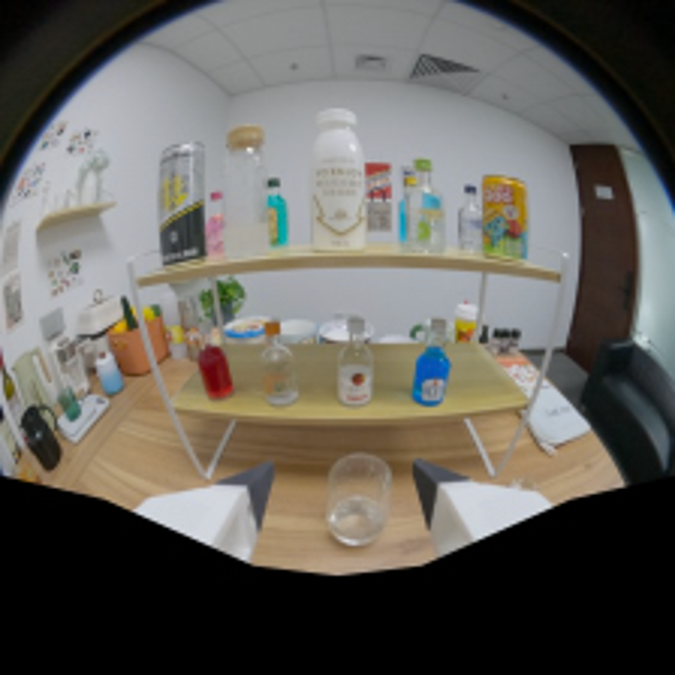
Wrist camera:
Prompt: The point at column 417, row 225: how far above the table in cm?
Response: 35.5 centimeters

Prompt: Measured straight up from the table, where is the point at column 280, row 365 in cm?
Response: 21.4 centimeters

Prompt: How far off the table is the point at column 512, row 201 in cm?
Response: 39.3 centimeters

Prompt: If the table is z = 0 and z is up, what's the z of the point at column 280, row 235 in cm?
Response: 34.6 centimeters

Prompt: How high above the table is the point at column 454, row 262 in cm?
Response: 32.4 centimeters

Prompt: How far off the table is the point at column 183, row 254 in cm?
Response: 34.1 centimeters

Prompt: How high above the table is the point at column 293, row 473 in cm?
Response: 0.0 centimeters

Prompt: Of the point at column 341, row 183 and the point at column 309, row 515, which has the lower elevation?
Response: the point at column 309, row 515

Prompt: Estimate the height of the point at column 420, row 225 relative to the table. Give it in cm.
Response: 35.5 centimeters

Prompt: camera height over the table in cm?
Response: 34.6 centimeters

